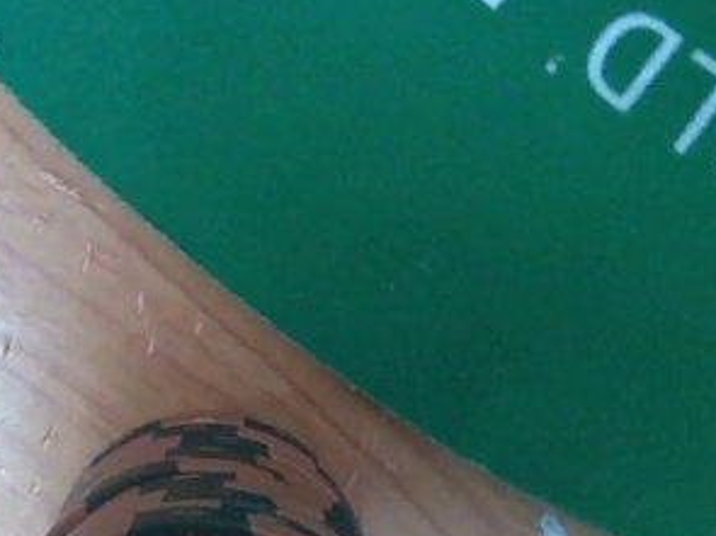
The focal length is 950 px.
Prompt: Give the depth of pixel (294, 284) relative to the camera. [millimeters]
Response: around 114 millimetres

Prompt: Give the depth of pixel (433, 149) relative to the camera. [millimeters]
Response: around 113 millimetres

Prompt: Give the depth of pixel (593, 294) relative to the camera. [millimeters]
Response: around 118 millimetres

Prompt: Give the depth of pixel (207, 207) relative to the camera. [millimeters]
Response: around 111 millimetres

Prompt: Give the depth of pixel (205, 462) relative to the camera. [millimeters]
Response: around 100 millimetres

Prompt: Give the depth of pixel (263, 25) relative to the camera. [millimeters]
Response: around 109 millimetres

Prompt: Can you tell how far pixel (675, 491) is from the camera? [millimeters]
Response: around 124 millimetres

